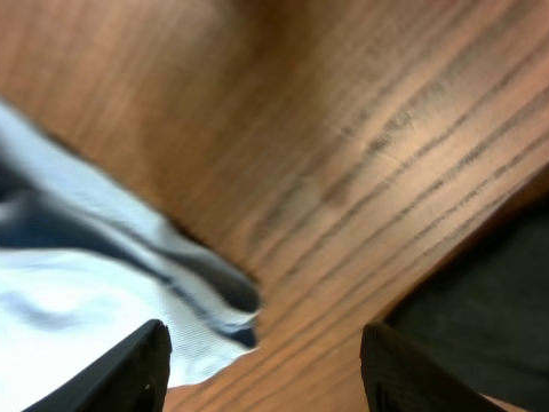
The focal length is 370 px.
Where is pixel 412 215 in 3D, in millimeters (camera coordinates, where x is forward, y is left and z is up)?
(111, -41, -3)

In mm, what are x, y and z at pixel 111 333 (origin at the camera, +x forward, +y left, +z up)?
(142, 63, -49)

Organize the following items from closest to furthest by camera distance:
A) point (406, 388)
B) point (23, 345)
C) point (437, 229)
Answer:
1. point (406, 388)
2. point (437, 229)
3. point (23, 345)

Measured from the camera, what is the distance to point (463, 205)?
0.109 metres

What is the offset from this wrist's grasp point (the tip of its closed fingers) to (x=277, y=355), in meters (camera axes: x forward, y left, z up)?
(0.057, -0.004, -0.027)

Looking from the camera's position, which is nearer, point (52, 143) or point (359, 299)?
point (52, 143)

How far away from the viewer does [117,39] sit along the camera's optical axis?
8.0 cm

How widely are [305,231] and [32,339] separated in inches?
4.65

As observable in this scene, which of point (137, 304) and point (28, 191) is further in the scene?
point (137, 304)

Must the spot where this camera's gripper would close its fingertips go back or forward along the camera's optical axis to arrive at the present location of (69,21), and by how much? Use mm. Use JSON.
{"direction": "back", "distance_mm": 18}

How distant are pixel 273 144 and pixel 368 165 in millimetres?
26

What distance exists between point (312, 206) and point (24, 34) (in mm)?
81

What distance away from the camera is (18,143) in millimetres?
94

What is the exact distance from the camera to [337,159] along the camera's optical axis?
100 millimetres

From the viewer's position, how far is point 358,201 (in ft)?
0.355

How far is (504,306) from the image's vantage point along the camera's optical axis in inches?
5.12

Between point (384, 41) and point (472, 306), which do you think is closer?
point (384, 41)

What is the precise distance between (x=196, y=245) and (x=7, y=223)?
0.187ft

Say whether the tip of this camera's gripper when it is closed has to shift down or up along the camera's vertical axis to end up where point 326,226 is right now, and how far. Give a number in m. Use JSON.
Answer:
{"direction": "up", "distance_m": 0.028}

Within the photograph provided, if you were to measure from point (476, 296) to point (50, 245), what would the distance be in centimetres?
14.1

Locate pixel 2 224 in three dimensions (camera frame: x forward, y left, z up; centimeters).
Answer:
(10.9, 8.2, -0.6)

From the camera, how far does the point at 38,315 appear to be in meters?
0.135

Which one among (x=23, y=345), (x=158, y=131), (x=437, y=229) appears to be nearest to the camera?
(x=158, y=131)

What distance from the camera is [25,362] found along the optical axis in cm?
15.3

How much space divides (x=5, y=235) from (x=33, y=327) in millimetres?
47

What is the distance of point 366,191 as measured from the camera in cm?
10.6

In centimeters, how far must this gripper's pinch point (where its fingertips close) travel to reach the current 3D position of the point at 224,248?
3.4
